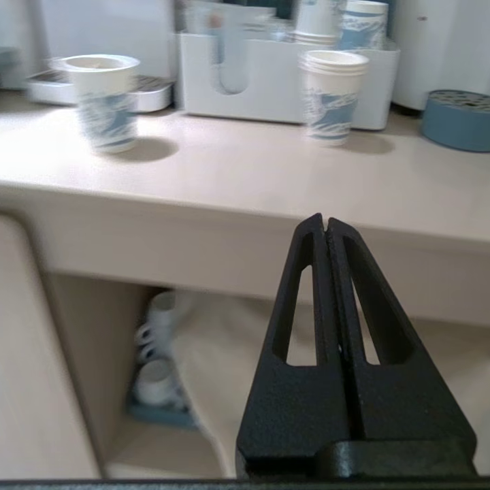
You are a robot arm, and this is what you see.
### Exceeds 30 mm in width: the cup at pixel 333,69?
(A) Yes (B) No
A

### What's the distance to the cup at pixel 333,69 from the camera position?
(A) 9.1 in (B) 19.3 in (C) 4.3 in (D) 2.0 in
B

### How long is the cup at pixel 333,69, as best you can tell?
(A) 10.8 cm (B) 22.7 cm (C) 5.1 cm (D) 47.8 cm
A

